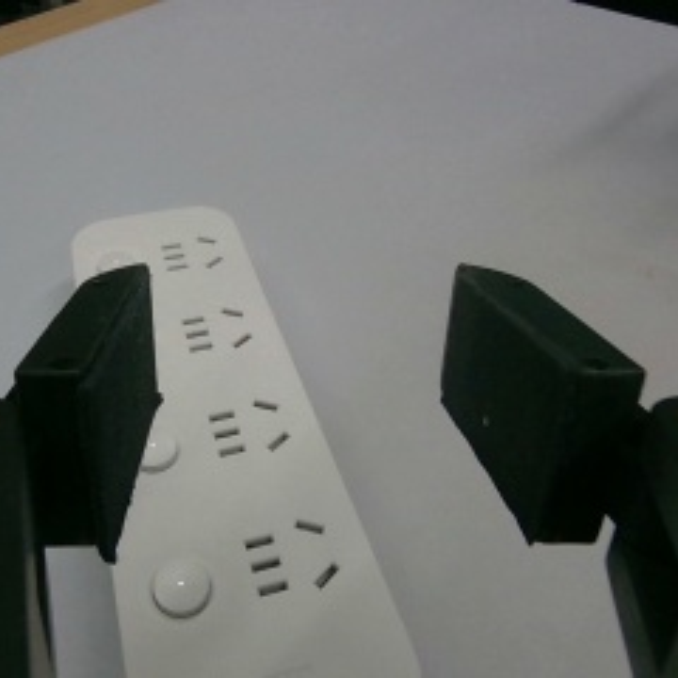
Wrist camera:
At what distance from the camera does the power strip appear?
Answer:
16.0 centimeters
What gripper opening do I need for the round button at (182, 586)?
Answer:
1.5 centimeters
